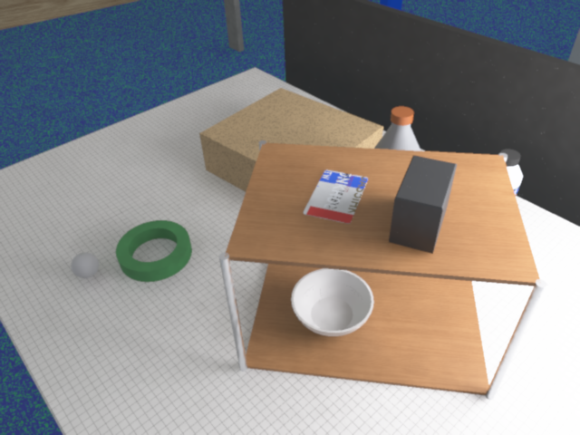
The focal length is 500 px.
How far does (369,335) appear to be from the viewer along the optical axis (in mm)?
666

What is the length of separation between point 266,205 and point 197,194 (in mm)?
383

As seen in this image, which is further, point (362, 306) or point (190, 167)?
point (190, 167)

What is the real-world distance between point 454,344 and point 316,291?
0.197 meters

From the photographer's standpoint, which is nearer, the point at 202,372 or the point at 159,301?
the point at 202,372

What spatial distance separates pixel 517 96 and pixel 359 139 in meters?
0.310

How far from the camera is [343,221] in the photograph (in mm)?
536

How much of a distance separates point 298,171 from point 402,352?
27.2 centimetres

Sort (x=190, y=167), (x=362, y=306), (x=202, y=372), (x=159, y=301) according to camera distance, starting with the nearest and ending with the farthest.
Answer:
1. (x=202, y=372)
2. (x=362, y=306)
3. (x=159, y=301)
4. (x=190, y=167)

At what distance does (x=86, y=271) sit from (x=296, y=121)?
45.2 cm

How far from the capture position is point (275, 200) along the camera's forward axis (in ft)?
1.861

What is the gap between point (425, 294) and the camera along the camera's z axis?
716 millimetres

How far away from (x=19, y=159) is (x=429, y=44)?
184.8 cm

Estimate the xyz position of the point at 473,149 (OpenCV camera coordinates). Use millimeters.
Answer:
(386, -142, 1043)

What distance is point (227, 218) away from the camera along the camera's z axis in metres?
0.861

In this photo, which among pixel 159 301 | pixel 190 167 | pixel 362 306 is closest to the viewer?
pixel 362 306

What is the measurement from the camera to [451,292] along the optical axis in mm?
716

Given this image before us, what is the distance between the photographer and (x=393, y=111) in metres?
0.690

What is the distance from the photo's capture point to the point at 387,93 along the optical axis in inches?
45.39

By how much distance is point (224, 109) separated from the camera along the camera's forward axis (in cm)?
114.8

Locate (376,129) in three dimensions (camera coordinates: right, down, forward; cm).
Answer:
(15.8, -16.1, 90.3)

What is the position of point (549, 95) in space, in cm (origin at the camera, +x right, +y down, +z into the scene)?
(45.5, -21.4, 86.8)
